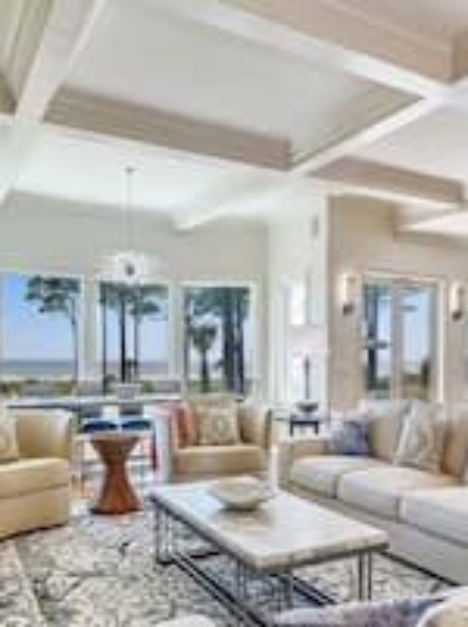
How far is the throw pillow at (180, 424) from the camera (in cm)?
525.2
